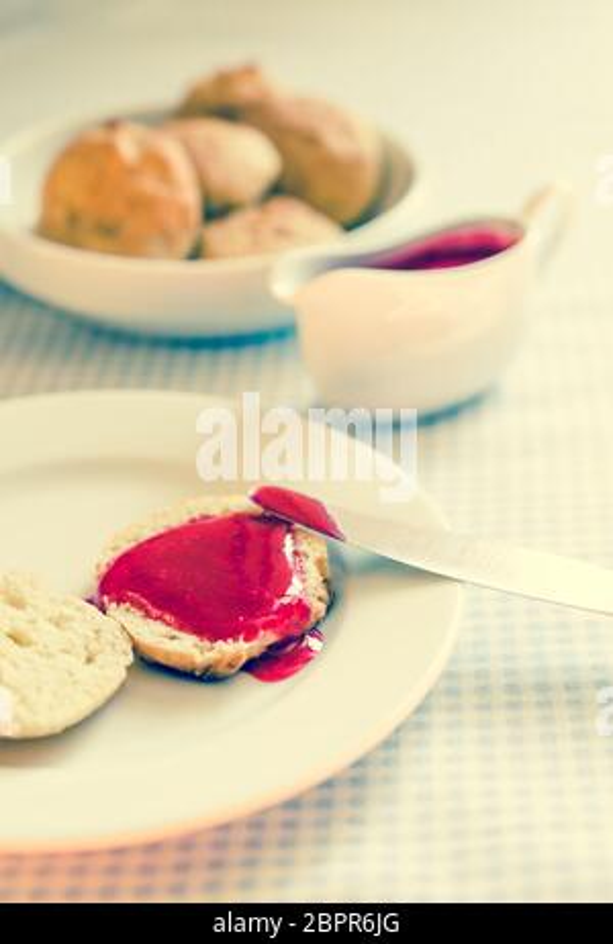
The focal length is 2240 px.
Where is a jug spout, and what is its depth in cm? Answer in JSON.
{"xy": [307, 270], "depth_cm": 81.0}
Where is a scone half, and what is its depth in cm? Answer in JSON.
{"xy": [189, 642], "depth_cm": 64.4}
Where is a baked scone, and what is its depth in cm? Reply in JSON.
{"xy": [221, 579], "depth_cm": 66.3}
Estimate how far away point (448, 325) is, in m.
0.790
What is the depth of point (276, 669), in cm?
64.5
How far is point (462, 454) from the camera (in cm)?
78.8
